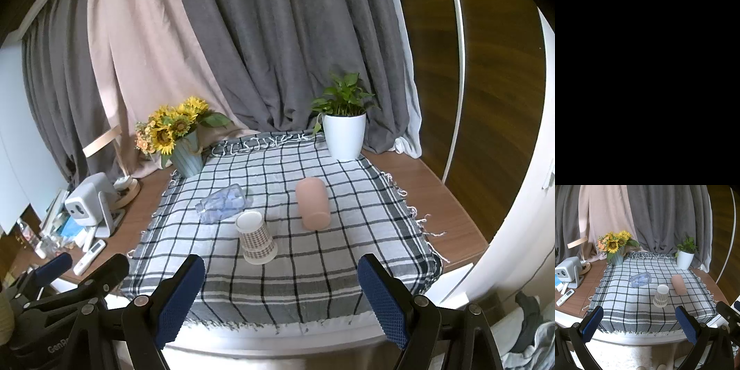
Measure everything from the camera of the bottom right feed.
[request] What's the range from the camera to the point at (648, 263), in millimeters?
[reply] 715 millimeters.
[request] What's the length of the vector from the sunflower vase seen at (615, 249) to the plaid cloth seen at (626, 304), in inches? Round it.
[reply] 13 inches.
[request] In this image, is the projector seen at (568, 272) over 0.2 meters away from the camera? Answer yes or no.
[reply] Yes.
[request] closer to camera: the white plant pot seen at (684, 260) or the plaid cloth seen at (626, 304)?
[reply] The plaid cloth.
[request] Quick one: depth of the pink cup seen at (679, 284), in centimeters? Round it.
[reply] 45 centimeters.
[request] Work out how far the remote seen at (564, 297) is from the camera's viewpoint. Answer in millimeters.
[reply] 339 millimeters.
